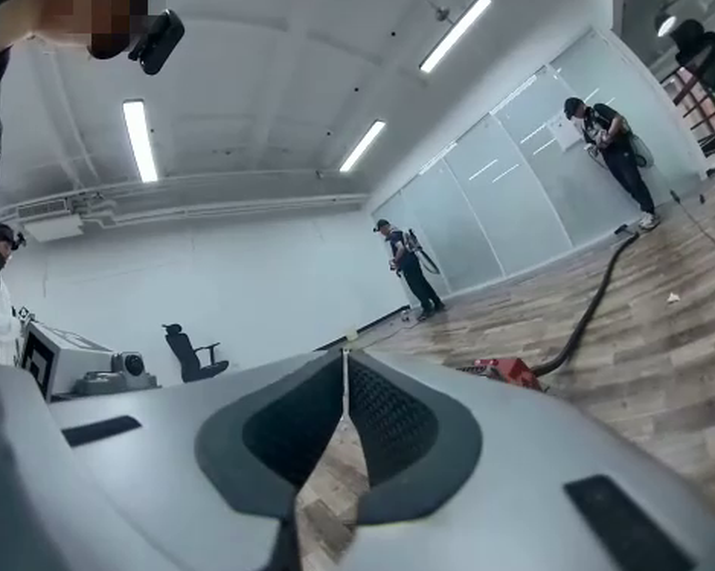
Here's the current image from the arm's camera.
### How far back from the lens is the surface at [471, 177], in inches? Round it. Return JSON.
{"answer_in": 132}

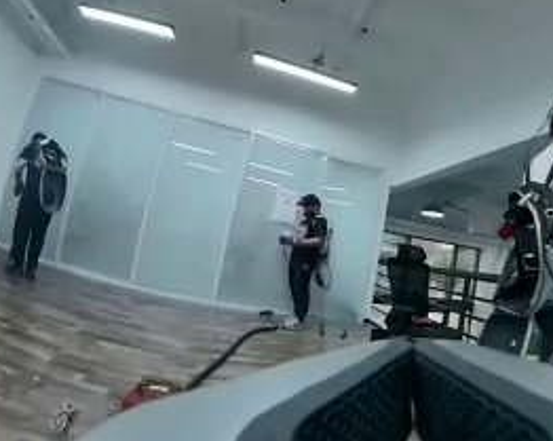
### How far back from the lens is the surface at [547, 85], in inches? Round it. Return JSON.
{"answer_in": 70}

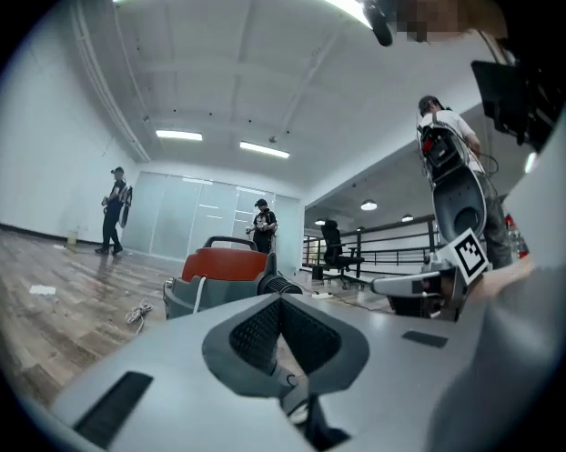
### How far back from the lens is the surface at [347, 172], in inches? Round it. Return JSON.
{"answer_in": 115}

